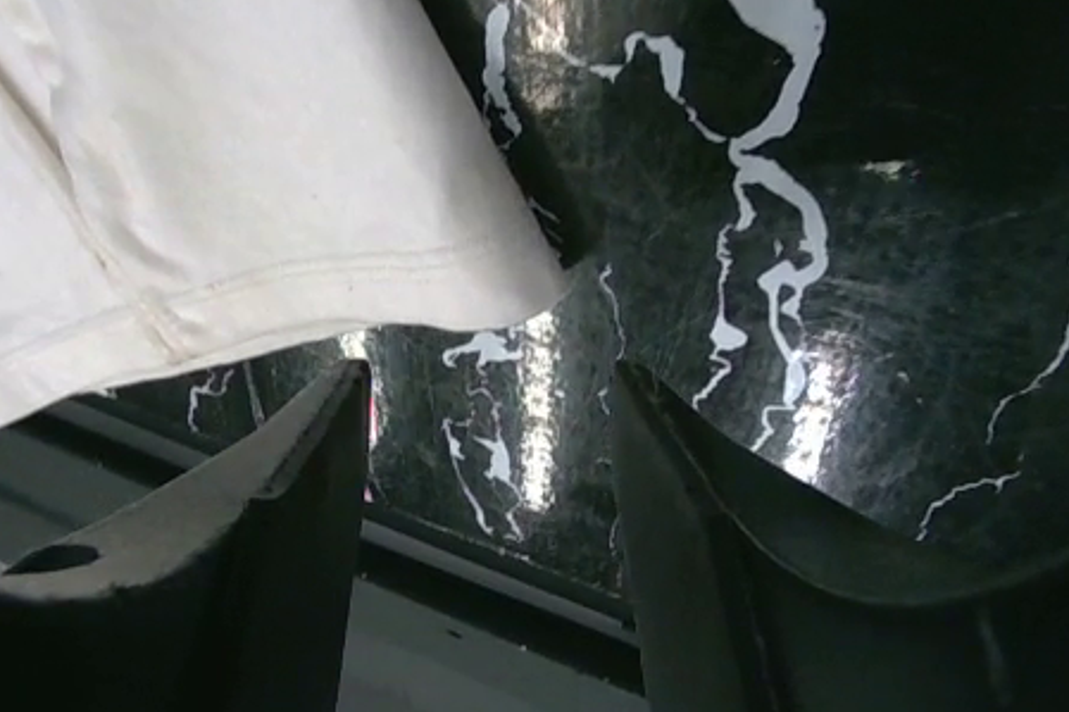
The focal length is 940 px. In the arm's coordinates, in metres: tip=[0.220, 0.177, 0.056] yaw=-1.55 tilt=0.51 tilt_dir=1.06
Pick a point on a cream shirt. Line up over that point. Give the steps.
Cream shirt: pixel (39, 32)
Where the gripper would land: (592, 228)
Gap right in the picture ≈ -0.136 m
Gap up in the picture ≈ 0.021 m
Picture right, in the arm's axes = (cos(yaw), sin(yaw)) = (cos(-1.55), sin(-1.55)) = (0.021, -1.000)
Picture up, in the arm's axes = (-sin(yaw), cos(yaw)) = (1.000, 0.021)
Move = gap right * picture right + gap up * picture up = -0.136 * (0.021, -1.000) + 0.021 * (1.000, 0.021) = (0.018, 0.136) m
New position = tip + move = (0.220, 0.177) + (0.018, 0.136) = (0.238, 0.313) m
Distance to move = sqrt(0.018^2 + 0.136^2) = 0.137 m
Lined up to begin with (within 0.02 m)? 0.137 >= 0.02, so no
